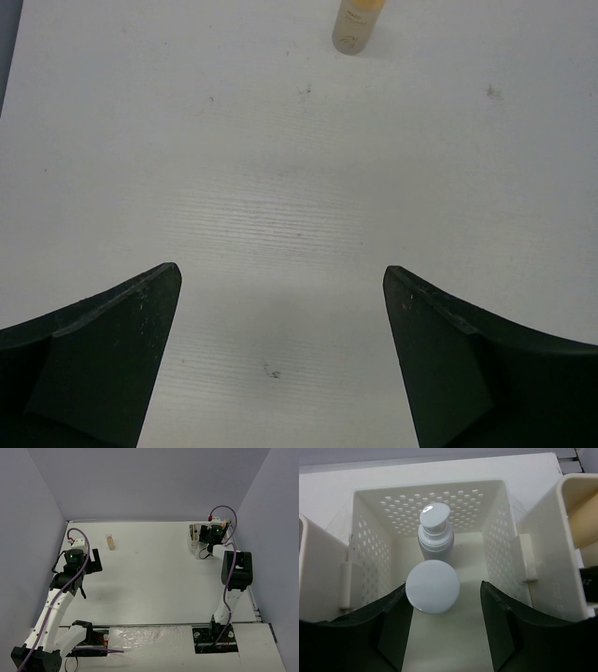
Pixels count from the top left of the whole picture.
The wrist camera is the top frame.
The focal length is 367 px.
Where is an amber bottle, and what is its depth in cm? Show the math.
Location: (358, 23)
Endpoints: (337, 19), (372, 29)
Size in pixels = √((372 - 337)² + (29 - 19)²) = 36 px
Real size ≈ 3.3 cm
Distance from the camera = focal length × real size / size in pixels = 367 × 3.3 / 36 = 33.6 cm
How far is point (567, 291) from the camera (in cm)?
35.6
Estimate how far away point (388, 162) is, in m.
0.36
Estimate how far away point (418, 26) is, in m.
0.38
